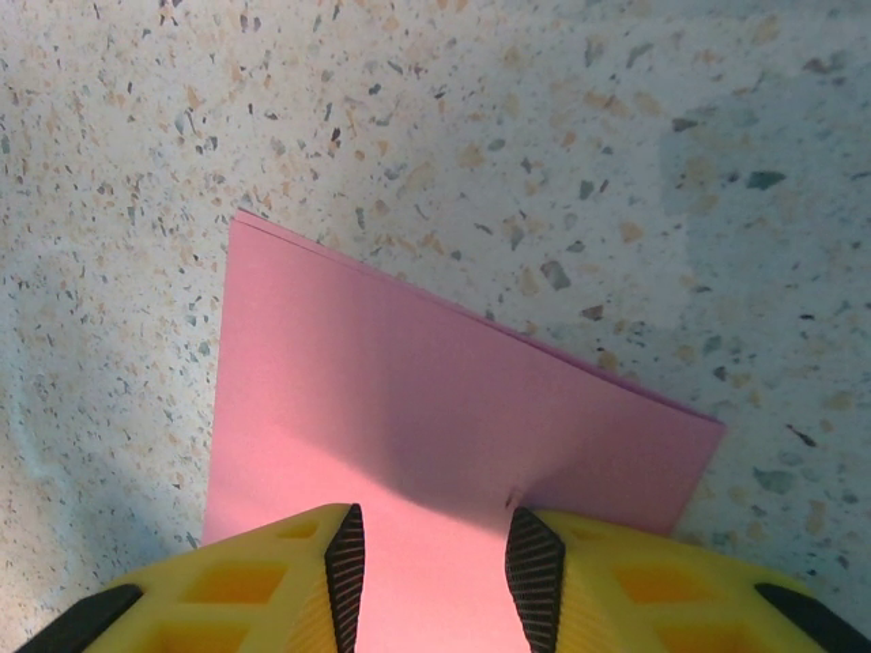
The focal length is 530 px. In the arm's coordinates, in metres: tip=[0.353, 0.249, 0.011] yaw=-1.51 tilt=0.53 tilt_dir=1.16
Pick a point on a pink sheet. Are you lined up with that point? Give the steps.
Pink sheet: at (368, 393)
Going straight down, the gripper lands at: (457, 516)
Error right in the image ≈ -0.019 m
Error up in the image ≈ 0.021 m
Image right, in the arm's axes = (cos(yaw), sin(yaw)) = (cos(-1.51), sin(-1.51)) = (0.061, -0.998)
Image up, in the arm's axes = (-sin(yaw), cos(yaw)) = (0.998, 0.061)
Move = error right × image right + error up × image up = -0.019 × (0.061, -0.998) + 0.021 × (0.998, 0.061) = (0.020, 0.020) m
New position = tip + move = (0.353, 0.249) + (0.020, 0.020) = (0.373, 0.269) m
Length of the move = √(0.020² + 0.020²) = 0.028 m
Lined up (within 0.02 m)? 0.028 ≥ 0.02, so no
